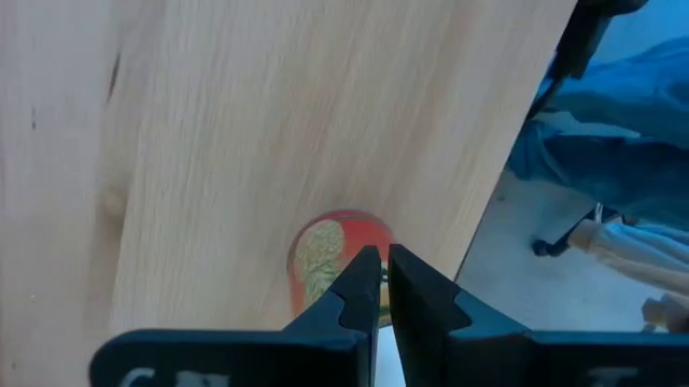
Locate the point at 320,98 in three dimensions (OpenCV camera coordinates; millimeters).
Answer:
(-14, -50, 177)

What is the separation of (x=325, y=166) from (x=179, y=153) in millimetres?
74

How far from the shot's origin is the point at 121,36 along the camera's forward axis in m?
0.19

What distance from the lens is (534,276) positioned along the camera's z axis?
1.26m

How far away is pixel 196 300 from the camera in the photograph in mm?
204

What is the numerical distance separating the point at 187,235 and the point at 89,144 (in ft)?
0.28

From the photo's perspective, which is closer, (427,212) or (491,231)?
(427,212)

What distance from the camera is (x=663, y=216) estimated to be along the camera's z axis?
0.70 metres

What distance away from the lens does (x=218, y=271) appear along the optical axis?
200 millimetres

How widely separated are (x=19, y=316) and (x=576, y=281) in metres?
1.54

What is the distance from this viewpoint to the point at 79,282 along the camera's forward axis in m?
0.23

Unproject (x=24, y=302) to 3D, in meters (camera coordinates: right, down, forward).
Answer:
(-0.216, 0.071, 0.231)

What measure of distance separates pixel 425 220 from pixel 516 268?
1.19 meters

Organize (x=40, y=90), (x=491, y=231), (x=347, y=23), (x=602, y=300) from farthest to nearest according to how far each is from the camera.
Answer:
(x=602, y=300) > (x=491, y=231) > (x=40, y=90) > (x=347, y=23)

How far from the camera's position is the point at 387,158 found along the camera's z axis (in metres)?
0.19

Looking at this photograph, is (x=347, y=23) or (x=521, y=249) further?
(x=521, y=249)

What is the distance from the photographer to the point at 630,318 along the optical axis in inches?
56.08

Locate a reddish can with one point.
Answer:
[327,239]
